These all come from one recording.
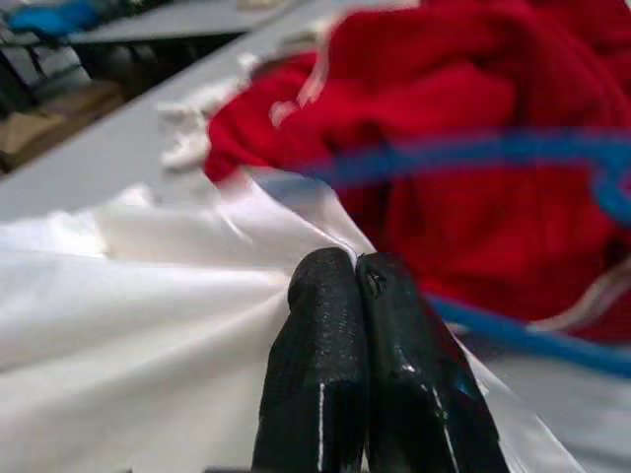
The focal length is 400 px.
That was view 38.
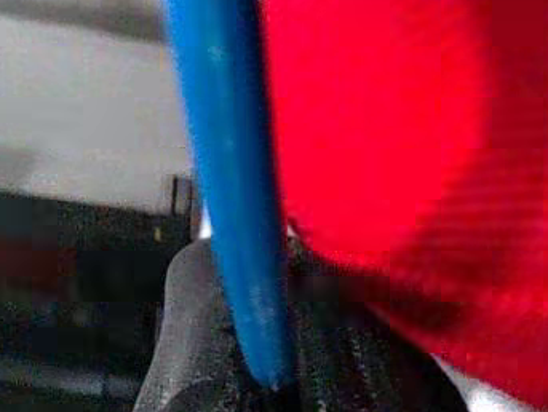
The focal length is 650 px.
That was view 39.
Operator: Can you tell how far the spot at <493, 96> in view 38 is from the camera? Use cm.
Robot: 19.6
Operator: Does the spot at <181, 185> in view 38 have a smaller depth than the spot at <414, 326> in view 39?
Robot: no
